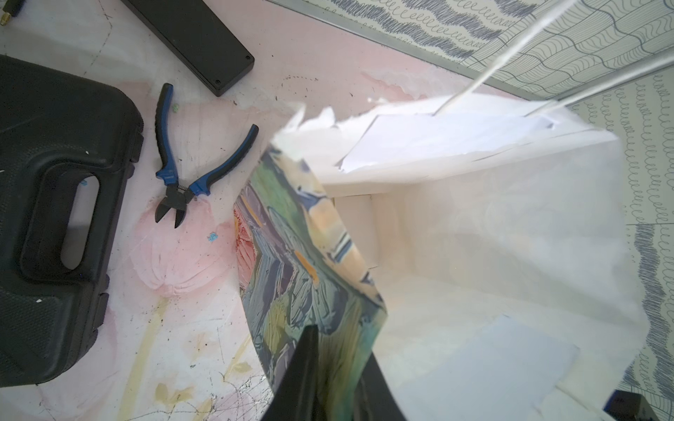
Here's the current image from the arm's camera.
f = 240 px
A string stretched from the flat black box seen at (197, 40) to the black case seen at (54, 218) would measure 22 cm.
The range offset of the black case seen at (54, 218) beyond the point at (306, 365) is 13 cm.
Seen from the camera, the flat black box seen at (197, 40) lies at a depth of 28 cm.
